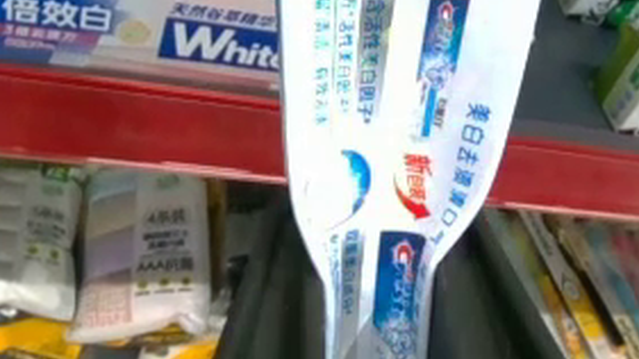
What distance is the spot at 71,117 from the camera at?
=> 32.1 cm
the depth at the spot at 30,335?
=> 65.6 cm
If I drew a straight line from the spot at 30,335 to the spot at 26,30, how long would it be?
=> 43.7 cm
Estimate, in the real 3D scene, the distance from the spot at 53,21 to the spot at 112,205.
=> 44.4 cm
